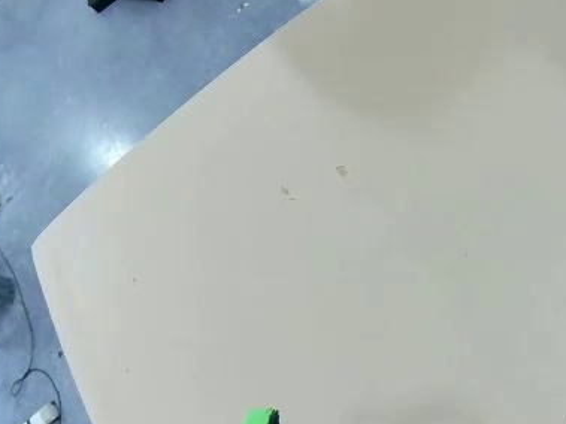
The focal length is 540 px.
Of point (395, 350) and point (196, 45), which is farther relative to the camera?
point (196, 45)

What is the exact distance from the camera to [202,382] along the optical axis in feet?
1.622

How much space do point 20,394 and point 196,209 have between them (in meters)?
1.646

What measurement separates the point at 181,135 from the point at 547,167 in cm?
37.6

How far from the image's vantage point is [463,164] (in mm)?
447

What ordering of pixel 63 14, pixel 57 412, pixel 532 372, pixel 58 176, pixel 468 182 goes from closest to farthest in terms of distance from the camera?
pixel 532 372, pixel 468 182, pixel 57 412, pixel 58 176, pixel 63 14

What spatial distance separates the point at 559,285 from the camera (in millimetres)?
386

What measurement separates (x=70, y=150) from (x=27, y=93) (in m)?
0.499

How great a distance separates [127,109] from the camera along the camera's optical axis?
1.859m

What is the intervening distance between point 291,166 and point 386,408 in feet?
0.785

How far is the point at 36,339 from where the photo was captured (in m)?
1.784

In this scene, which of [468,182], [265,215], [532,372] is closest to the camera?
[532,372]

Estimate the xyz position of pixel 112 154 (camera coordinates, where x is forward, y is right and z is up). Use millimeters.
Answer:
(1827, -598, 204)

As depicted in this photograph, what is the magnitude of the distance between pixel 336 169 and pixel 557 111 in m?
0.208

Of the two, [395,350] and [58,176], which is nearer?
[395,350]

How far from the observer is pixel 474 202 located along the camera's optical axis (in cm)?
43.4

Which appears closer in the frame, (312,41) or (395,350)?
(395,350)

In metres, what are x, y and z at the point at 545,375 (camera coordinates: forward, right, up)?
(0.372, 0.203, -0.127)

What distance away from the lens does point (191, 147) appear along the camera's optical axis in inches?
22.54

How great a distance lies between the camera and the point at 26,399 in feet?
5.715

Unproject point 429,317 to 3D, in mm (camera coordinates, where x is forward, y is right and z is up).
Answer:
(424, 119, -86)

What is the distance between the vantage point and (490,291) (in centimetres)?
40.8

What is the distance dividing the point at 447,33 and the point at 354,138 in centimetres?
13.9
